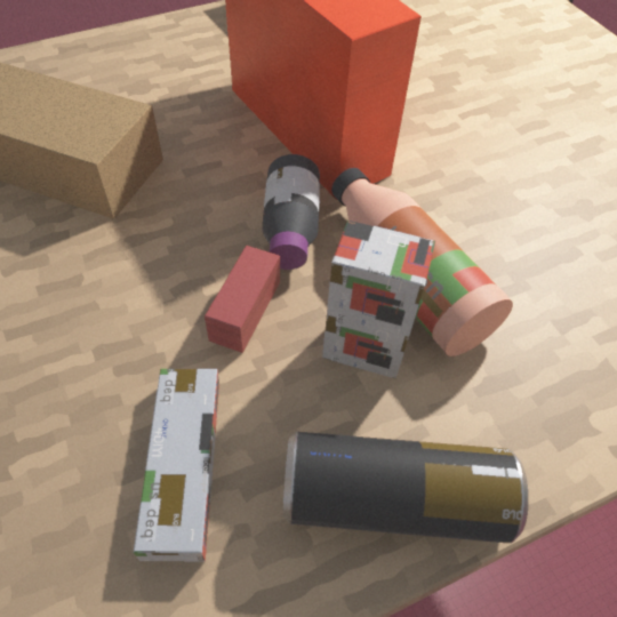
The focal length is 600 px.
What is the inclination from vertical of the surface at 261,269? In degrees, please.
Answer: Roughly 90 deg
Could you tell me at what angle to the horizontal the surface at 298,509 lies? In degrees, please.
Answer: Roughly 61 deg
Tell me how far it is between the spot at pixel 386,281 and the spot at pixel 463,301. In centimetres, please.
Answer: Roughly 8 centimeters
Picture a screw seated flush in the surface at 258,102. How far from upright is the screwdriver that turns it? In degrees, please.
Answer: Roughly 90 deg
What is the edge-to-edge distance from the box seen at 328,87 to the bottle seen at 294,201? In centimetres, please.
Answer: Roughly 1 centimeter
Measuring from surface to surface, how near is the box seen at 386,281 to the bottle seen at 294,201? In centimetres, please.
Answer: Roughly 5 centimeters
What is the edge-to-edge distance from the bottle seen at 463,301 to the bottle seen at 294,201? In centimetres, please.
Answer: Roughly 1 centimeter
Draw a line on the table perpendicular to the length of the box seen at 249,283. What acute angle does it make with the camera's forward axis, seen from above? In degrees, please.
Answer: Roughly 69 deg
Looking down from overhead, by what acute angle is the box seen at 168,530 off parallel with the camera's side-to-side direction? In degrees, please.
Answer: Roughly 89 deg
